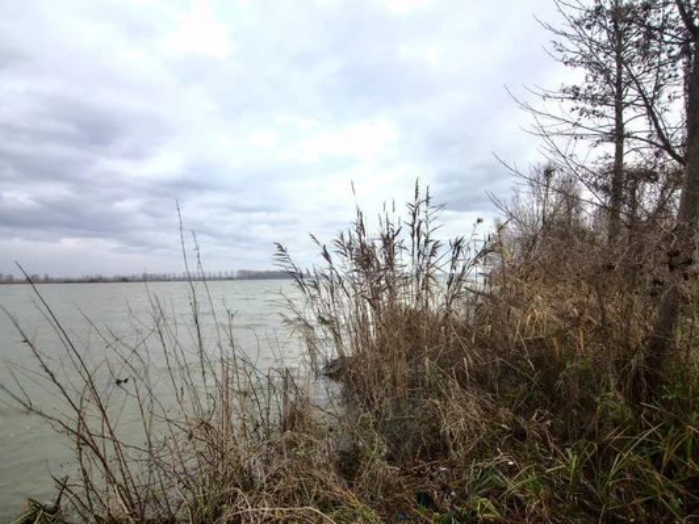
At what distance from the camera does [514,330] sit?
11.3 feet

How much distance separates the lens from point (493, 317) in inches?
145

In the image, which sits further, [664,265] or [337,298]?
[337,298]

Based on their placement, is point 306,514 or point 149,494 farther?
point 149,494

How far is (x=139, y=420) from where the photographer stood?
463 cm

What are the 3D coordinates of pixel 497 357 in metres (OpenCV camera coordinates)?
(1.25, 0.81, 3.23)

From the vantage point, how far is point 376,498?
2.27 metres

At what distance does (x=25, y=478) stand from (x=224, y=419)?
2497mm

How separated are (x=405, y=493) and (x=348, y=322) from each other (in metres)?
1.76

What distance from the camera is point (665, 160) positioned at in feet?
10.2

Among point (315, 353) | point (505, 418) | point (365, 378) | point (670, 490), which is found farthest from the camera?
point (315, 353)

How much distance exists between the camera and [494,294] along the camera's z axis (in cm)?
375

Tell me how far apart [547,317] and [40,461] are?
5.04m

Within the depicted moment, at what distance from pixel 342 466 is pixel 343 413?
51 cm

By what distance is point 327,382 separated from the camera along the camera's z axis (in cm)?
374

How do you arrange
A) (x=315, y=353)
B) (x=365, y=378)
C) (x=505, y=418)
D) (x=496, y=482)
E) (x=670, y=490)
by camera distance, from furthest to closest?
(x=315, y=353)
(x=365, y=378)
(x=505, y=418)
(x=496, y=482)
(x=670, y=490)

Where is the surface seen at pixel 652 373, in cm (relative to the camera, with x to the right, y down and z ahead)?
(202, 75, 255)

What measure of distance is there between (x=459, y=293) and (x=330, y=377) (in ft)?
5.60

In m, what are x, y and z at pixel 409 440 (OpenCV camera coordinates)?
(0.44, 1.33, 2.84)

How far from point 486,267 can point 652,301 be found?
1504 millimetres

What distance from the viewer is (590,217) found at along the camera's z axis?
12.6 ft

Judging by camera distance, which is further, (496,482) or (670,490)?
(496,482)

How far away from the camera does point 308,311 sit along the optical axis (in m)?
4.37
